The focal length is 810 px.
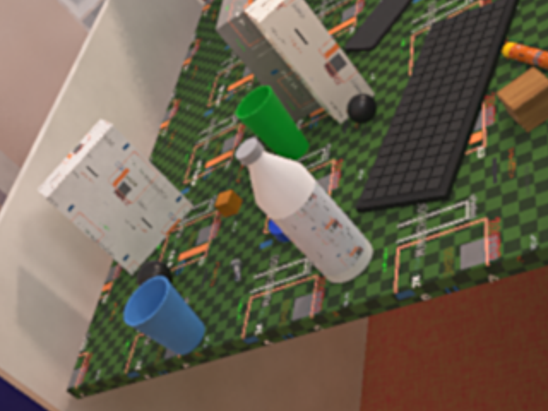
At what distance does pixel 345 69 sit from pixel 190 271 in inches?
14.90

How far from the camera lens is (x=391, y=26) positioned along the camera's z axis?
136.7 cm

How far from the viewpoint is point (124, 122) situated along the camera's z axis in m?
1.679

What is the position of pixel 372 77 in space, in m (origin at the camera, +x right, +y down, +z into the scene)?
(0.146, -0.195, 1.304)

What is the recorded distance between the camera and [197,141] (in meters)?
1.544

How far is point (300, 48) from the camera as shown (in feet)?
3.930

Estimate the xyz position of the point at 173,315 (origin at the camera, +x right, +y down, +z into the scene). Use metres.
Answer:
(-0.135, 0.148, 1.074)

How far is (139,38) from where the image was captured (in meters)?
1.830

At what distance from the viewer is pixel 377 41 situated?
135.6cm

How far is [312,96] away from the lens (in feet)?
4.344

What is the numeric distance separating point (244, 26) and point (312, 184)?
38.9 cm

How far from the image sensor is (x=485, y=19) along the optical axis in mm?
1187

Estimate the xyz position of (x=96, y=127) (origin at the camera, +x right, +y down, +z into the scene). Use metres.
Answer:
(-0.292, -0.129, 1.313)

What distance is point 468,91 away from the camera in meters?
1.100
